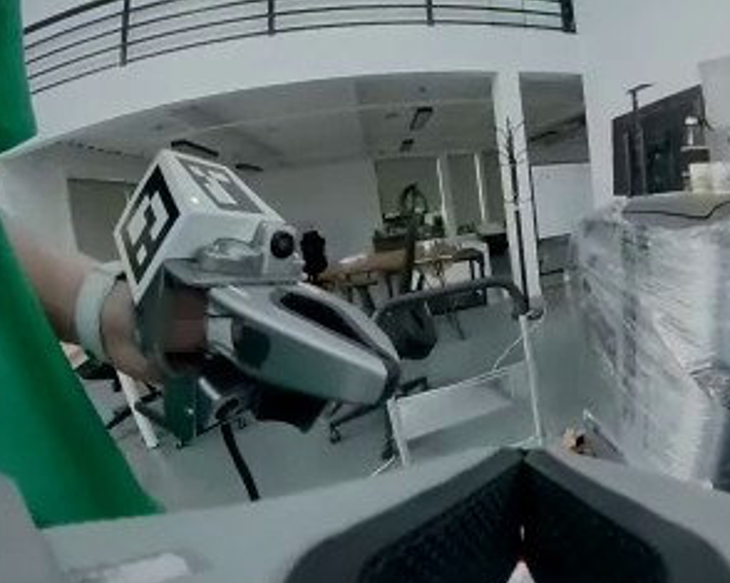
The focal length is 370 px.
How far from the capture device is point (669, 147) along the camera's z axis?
1.707m

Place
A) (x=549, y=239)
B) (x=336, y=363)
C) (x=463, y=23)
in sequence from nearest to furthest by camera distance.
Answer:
(x=336, y=363), (x=463, y=23), (x=549, y=239)

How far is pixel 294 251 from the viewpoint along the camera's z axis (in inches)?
10.03

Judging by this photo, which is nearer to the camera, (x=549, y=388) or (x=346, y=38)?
(x=549, y=388)

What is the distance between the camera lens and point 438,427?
1285 millimetres

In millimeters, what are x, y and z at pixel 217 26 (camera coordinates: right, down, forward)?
(-1555, -2349, 3213)

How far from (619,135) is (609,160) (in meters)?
0.749

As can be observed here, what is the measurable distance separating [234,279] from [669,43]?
3.141 m

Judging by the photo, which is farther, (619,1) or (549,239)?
(549,239)

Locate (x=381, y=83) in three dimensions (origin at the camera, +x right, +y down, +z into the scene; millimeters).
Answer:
(45, -2042, 3515)

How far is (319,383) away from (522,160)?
11.870 feet

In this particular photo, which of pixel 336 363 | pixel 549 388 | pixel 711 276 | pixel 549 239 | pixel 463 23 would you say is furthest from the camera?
pixel 549 239

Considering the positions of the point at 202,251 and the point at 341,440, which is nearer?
the point at 202,251

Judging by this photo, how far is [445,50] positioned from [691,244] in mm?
3383

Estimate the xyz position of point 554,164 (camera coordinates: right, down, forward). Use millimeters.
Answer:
(2105, -1487, 3794)

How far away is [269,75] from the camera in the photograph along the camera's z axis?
3290 mm

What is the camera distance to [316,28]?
10.416 feet

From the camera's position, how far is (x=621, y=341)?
85.6 cm

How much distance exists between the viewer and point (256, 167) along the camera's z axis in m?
5.678

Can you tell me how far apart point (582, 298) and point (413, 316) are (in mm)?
957

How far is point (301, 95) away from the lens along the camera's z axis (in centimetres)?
362.7

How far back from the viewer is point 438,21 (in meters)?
3.154

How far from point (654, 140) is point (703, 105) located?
0.511 m
